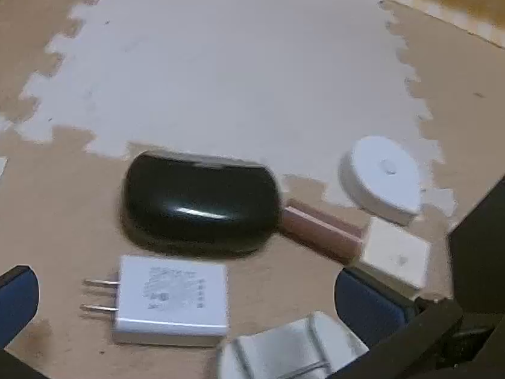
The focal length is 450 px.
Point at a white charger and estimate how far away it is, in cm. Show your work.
Pixel: (170, 300)
Edges: (152, 344), (158, 257)
Size in pixels = √((158 − 152)² + (344 − 257)²) = 87 px
True size ≈ 3.7 cm
Distance from the camera = focal length × true size / size in pixels = 450 × 3.7 / 87 = 19.1 cm
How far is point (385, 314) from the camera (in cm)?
10.5
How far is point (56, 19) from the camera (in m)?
0.327
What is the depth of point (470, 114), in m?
0.338
